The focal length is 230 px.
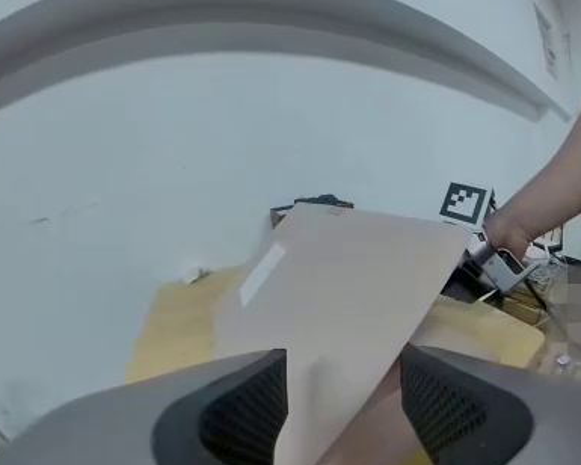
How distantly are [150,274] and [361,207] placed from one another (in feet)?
2.21

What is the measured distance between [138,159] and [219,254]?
0.33m

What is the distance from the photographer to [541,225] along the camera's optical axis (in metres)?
0.18

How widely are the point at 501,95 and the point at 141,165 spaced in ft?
5.68

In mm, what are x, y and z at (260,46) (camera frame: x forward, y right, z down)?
(553, -108, -519)

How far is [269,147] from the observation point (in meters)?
0.63

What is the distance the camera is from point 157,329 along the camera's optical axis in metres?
0.43

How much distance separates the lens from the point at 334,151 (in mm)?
677

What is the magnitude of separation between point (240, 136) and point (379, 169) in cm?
46.1

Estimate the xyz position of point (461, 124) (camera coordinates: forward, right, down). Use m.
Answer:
(0.800, 0.753, -0.515)

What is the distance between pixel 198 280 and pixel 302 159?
446 millimetres

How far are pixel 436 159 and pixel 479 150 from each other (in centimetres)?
36.4

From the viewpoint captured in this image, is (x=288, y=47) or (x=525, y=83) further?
(x=525, y=83)

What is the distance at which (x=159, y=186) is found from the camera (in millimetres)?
573

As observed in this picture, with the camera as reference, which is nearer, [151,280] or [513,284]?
[513,284]

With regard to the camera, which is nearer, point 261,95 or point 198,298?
point 198,298

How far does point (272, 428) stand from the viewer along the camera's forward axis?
7.3cm

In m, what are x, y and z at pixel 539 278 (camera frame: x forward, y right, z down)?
(0.939, 1.636, 0.307)

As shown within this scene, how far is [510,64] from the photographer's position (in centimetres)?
62.9

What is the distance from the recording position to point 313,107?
63.1 cm

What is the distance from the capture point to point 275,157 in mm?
636

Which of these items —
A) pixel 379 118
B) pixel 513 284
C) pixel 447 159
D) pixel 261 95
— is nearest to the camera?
pixel 513 284

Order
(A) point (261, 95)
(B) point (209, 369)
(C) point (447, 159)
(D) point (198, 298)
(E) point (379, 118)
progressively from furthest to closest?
(C) point (447, 159) → (E) point (379, 118) → (A) point (261, 95) → (D) point (198, 298) → (B) point (209, 369)
